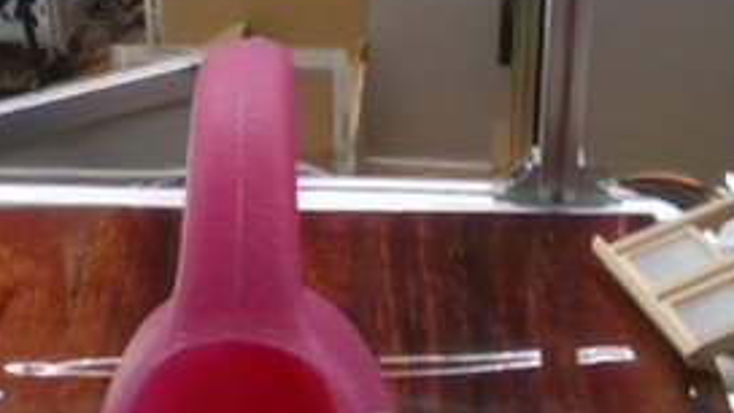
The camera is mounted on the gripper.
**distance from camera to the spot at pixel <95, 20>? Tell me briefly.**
The distance from the camera to the spot at pixel <95, 20> is 3777 mm.

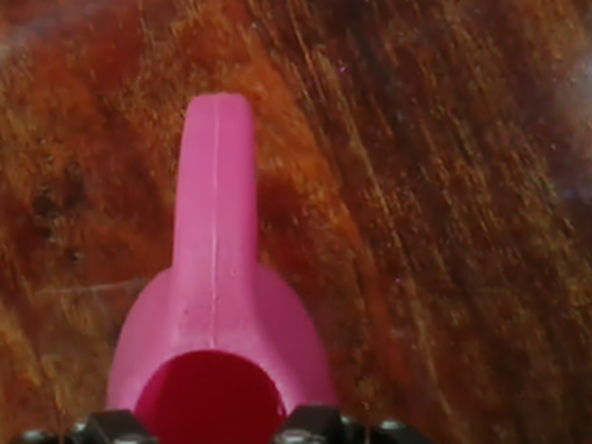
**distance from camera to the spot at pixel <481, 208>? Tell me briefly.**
The distance from the camera to the spot at pixel <481, 208> is 461 mm.

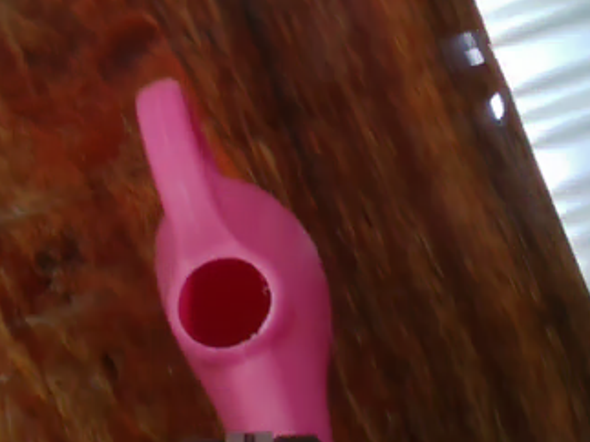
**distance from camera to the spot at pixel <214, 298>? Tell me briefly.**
The distance from the camera to the spot at pixel <214, 298> is 362 mm.

